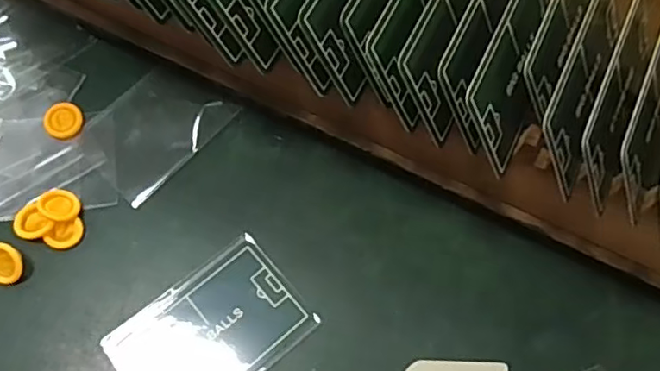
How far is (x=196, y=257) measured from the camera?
0.975 feet

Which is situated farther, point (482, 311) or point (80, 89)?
point (80, 89)

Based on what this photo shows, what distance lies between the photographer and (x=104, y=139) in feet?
1.047

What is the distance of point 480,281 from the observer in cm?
29.6

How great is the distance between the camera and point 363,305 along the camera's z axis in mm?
291

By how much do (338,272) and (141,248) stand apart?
102mm

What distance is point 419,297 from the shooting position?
0.293 meters

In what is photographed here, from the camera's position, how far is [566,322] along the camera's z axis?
0.293m

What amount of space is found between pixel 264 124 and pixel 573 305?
18.7 cm

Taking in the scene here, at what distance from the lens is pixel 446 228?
306 mm

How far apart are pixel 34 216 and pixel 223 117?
11.1cm

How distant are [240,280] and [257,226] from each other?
3.2 centimetres

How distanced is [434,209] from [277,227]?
3.29 inches

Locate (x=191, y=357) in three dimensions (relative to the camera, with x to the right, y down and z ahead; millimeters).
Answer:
(-66, 82, 274)

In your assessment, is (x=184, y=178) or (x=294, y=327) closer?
(x=294, y=327)

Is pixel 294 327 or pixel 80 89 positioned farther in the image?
pixel 80 89

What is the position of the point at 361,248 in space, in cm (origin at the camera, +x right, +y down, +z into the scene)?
(1.6, 3.3, 30.3)

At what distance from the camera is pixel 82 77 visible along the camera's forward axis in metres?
0.331

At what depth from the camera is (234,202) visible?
31.1 cm

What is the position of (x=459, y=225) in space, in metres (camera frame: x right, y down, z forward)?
(0.067, 0.021, 0.306)
